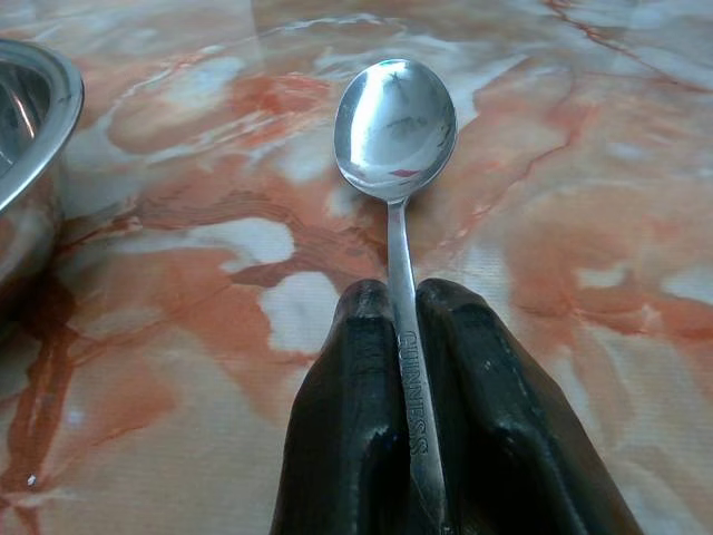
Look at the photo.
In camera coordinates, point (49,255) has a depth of 139mm.
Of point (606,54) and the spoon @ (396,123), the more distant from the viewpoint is point (606,54).
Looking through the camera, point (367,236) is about 145mm away.
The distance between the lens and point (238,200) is 164mm.
